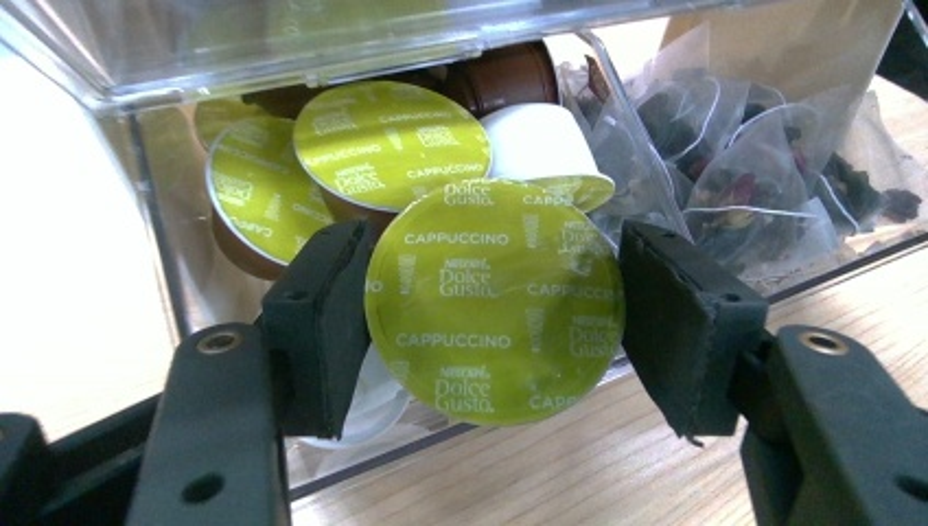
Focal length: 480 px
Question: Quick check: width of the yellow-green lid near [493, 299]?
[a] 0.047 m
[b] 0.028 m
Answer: a

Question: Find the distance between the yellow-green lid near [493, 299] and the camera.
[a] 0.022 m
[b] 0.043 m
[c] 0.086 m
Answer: c

